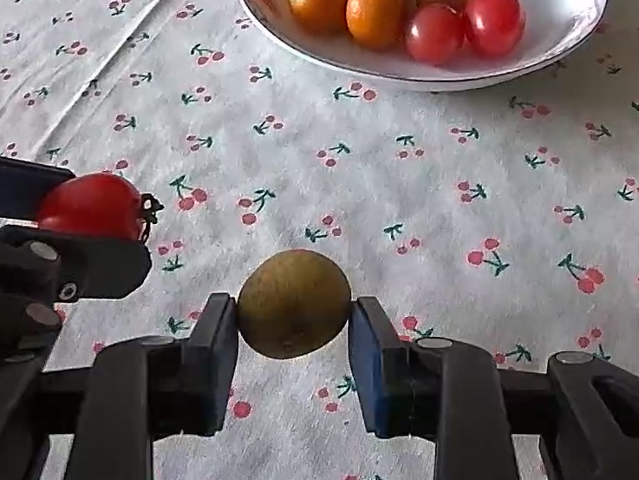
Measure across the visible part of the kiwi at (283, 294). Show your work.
Physical span ≈ 2.3 cm
Opposite edges: (259, 266), (326, 343)
Span in pixels = sqrt((326 - 259)^2 + (343 - 266)^2) = 102 px
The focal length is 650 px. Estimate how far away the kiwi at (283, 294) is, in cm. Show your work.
Distance from the camera = focal length * physical span / span in pixels = 650 * 2.3 / 102 = 14.7 cm
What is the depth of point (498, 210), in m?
0.241
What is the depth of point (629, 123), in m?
0.260
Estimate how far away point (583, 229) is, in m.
0.229
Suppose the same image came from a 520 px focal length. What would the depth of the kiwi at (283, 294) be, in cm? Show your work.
Distance from the camera = focal length * physical span / span in pixels = 520 * 2.3 / 102 = 11.7 cm
